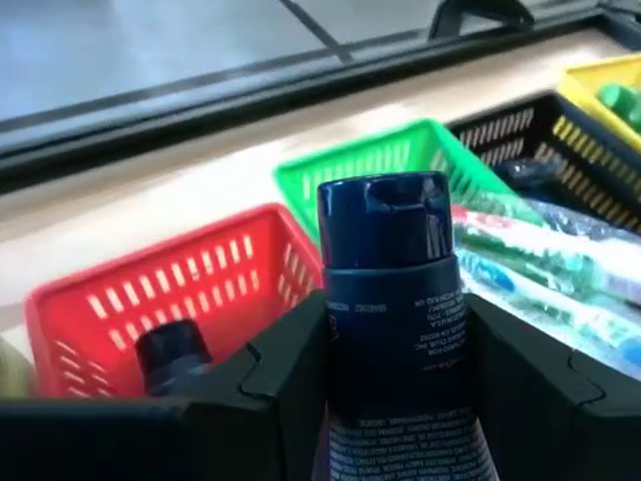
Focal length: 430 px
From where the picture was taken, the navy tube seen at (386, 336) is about 8.5 centimetres away.
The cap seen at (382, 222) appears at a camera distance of 8.4 centimetres.
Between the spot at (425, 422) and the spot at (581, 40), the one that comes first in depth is the spot at (425, 422).
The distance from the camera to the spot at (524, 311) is 17.4 centimetres.
